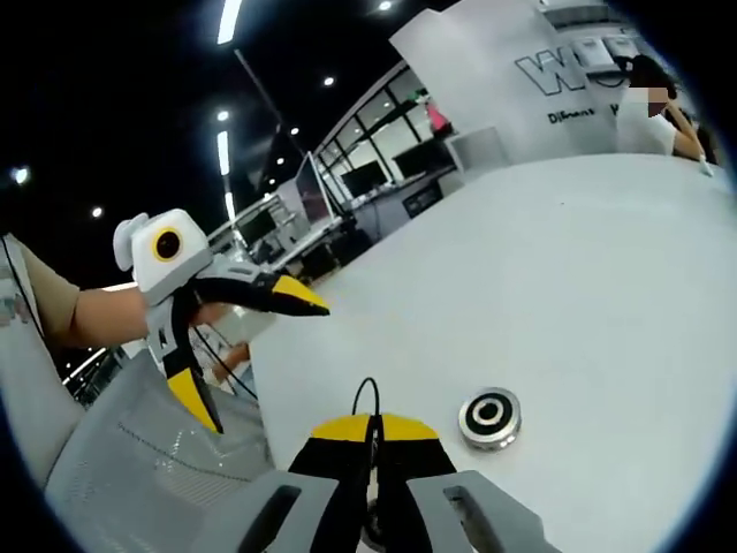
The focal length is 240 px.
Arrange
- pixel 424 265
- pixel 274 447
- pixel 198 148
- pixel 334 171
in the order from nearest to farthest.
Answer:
pixel 274 447
pixel 424 265
pixel 198 148
pixel 334 171

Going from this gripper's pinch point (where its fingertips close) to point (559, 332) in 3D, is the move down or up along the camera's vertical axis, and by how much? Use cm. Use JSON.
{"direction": "up", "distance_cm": 2.8}

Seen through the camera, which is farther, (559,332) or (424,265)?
(424,265)

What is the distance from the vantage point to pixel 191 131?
5.767ft

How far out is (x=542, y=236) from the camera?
291mm

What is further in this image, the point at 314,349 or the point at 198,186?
the point at 198,186

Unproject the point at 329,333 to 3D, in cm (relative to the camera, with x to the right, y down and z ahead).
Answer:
(-6.3, 6.3, 36.9)

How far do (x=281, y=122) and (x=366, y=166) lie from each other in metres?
2.195

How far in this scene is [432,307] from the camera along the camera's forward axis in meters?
0.294

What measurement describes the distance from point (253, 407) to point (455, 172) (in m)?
2.119

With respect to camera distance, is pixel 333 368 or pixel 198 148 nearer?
pixel 333 368

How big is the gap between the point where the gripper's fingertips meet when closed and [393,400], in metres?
0.083

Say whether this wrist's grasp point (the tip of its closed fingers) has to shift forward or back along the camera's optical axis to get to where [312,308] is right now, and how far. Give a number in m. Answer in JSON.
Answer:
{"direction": "forward", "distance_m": 0.054}

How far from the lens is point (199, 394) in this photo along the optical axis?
0.386 ft

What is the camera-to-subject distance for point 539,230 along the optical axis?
308 mm

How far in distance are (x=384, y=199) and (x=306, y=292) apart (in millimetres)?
1979

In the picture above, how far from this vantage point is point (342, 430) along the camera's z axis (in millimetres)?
81

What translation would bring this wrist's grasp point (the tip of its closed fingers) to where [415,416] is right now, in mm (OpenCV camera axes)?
(31, 36, 49)

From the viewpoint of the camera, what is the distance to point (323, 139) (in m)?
3.804

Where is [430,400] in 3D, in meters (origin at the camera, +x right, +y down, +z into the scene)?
(0.048, 0.088, 0.181)

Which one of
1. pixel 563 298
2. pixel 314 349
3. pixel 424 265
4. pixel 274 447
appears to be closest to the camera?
pixel 563 298

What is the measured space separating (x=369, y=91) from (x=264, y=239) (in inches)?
104.50

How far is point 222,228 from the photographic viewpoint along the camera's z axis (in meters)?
4.109

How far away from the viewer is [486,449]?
0.395ft

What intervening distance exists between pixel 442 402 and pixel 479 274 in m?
0.189

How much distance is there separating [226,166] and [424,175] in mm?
2698

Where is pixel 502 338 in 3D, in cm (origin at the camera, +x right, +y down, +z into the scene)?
(11.8, 4.1, 19.4)
